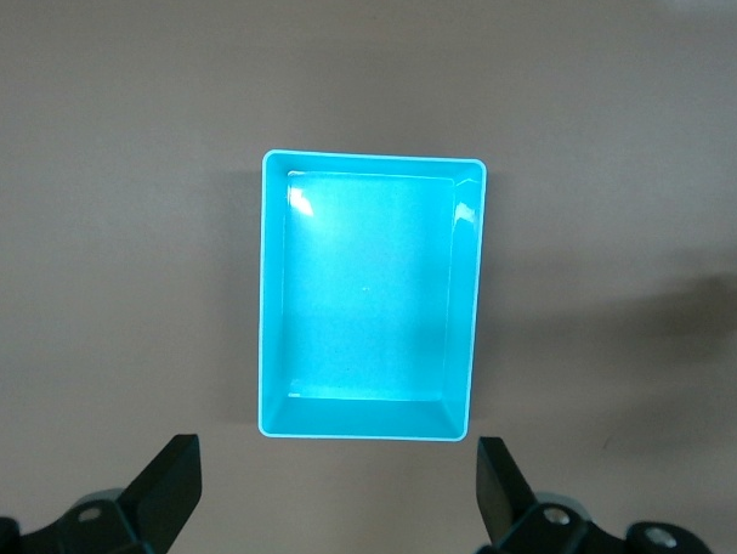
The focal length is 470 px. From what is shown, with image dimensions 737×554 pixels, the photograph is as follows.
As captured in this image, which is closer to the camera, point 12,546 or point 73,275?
point 12,546

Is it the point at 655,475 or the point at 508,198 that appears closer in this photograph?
the point at 508,198

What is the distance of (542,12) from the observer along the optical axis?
1.954 ft

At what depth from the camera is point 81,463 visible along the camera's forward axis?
0.632m

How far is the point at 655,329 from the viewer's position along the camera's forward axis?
64.6cm

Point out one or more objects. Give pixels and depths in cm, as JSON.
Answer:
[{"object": "whole blue container", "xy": [373, 299], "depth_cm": 62.4}]

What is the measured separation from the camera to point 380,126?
60.2 cm

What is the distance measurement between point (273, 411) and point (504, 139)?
452mm

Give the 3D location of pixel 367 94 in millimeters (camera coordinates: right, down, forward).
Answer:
(-2, -230, 597)

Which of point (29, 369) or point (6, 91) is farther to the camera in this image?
point (29, 369)

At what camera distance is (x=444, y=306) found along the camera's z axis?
0.630m

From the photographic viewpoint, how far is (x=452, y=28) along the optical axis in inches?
23.34

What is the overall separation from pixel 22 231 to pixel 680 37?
0.879 metres

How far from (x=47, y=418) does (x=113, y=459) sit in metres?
0.102

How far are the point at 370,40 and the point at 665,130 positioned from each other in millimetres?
403

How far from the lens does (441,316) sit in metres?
0.632

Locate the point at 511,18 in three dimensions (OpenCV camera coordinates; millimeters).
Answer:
(181, -325, 595)

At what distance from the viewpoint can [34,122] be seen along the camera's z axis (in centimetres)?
58.2
